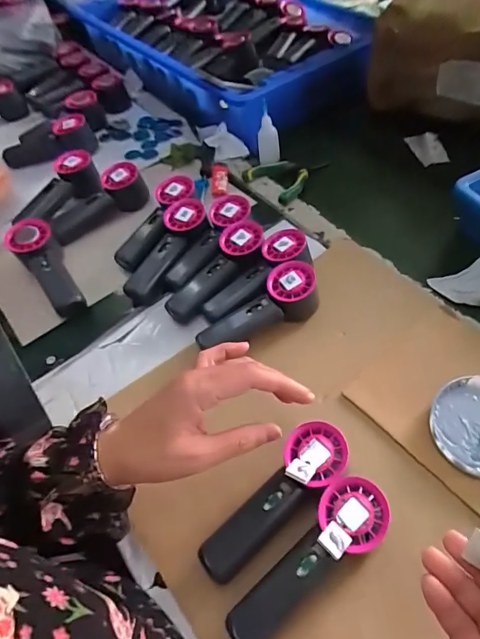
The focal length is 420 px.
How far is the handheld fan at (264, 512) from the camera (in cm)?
37.2
